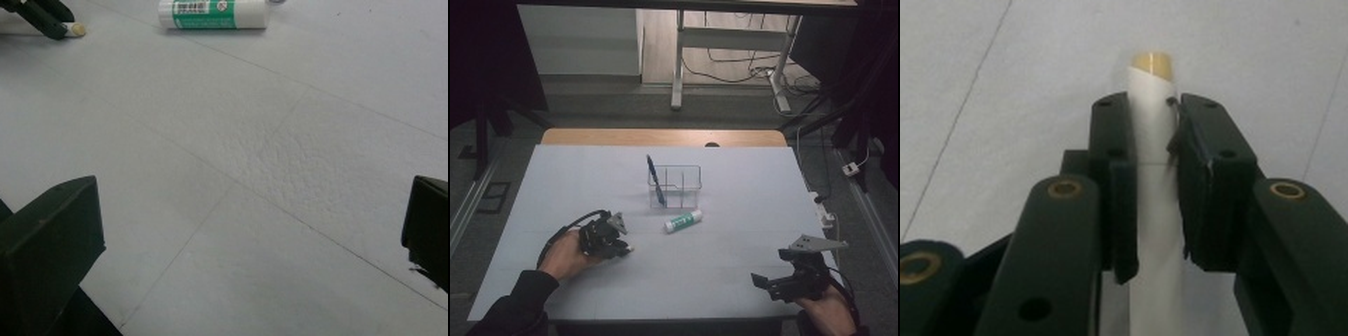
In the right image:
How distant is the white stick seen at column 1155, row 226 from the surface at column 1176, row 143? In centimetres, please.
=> ~2.0 cm
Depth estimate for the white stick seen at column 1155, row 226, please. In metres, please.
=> ~0.093 m
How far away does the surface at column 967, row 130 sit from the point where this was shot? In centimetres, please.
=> ~11.0 cm
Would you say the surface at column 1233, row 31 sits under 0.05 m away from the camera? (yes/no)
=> no
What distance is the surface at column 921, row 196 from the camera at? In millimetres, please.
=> ~108 mm
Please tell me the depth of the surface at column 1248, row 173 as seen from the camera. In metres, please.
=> ~0.076 m
